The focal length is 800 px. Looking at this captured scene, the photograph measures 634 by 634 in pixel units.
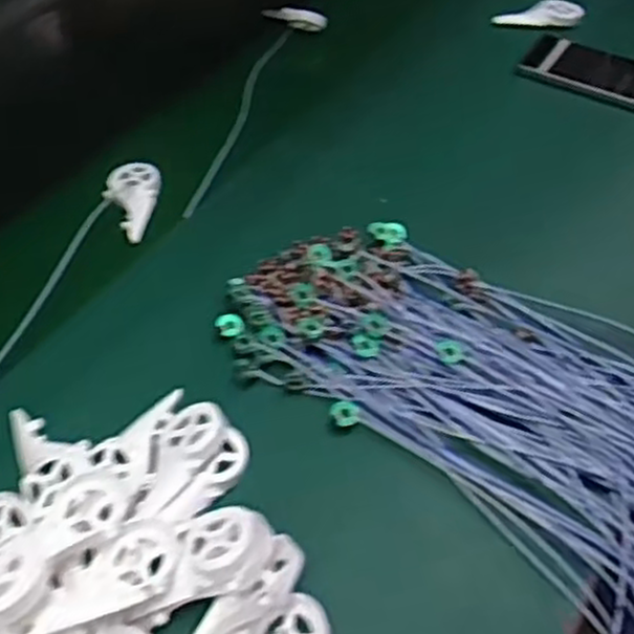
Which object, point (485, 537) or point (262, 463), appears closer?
point (485, 537)

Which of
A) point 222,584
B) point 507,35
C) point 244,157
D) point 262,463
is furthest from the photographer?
point 507,35

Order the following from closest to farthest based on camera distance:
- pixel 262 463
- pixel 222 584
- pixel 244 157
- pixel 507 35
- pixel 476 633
pixel 222 584 → pixel 476 633 → pixel 262 463 → pixel 244 157 → pixel 507 35

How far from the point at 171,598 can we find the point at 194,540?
0.108 feet

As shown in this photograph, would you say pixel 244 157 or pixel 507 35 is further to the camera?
pixel 507 35

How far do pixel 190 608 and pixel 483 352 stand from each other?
0.835 feet

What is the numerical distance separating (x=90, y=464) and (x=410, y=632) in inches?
8.67

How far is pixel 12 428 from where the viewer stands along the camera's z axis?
0.541 m

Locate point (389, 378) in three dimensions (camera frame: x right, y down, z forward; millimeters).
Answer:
(48, 40, 564)

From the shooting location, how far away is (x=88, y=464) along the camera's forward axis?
507mm

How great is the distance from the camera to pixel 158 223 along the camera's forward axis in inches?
27.47

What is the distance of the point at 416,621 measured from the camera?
1.712 feet

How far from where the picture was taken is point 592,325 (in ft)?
2.040

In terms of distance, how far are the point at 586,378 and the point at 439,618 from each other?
0.185 metres

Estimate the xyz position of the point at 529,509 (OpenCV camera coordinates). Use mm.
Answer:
(125, 112, 511)

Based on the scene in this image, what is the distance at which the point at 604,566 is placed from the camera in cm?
50.1

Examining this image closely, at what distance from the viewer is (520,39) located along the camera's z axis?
857mm

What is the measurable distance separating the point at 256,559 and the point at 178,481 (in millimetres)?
78

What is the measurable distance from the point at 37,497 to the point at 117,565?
0.238ft

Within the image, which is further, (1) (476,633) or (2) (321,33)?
(2) (321,33)

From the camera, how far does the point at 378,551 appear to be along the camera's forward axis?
54.0 centimetres

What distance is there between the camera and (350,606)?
53.9 cm

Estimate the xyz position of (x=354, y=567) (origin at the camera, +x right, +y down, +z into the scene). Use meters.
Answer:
(0.022, 0.157, 0.544)
